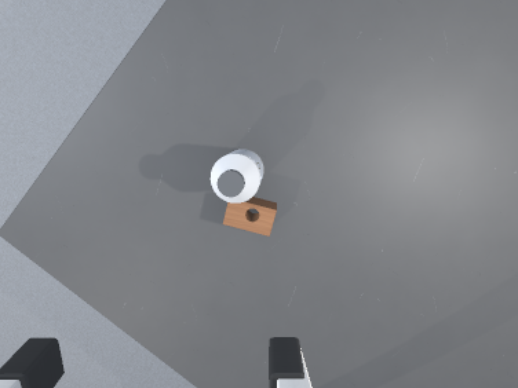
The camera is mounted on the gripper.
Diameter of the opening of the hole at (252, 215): 2.0 centimeters
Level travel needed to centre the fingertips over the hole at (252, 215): 4.9 centimeters
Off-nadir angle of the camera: 11 deg
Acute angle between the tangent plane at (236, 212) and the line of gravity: 90 deg
